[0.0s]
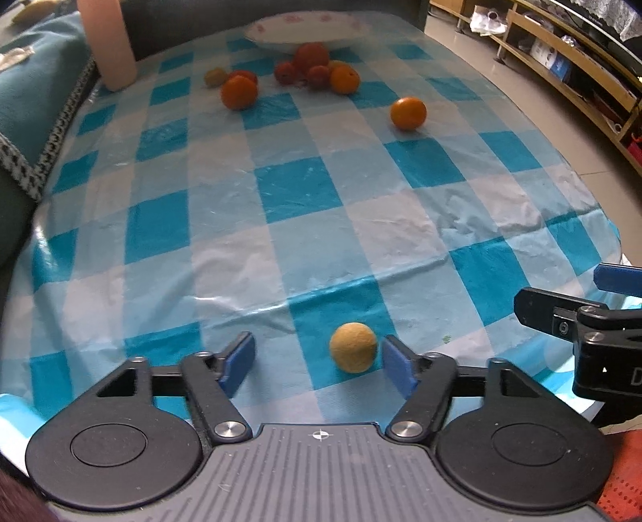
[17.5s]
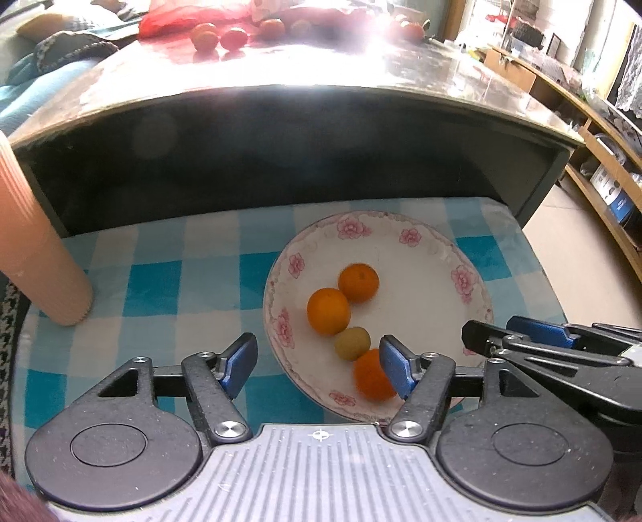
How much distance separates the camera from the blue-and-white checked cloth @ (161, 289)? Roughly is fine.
245 mm.
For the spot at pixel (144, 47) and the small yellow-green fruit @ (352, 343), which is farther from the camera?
The spot at pixel (144, 47).
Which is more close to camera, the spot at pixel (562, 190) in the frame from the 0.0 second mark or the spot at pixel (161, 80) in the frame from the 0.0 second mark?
The spot at pixel (562, 190) in the frame from the 0.0 second mark.
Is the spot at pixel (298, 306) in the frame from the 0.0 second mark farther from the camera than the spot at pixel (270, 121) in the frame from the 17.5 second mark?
Nope.
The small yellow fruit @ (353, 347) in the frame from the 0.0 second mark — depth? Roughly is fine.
150 mm.
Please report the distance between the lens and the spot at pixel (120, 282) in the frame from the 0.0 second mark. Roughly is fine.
182 mm.
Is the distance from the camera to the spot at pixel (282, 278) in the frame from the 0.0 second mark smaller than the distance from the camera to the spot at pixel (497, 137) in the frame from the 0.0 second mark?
Yep.
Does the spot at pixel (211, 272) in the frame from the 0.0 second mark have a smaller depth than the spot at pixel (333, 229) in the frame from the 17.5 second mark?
Yep.
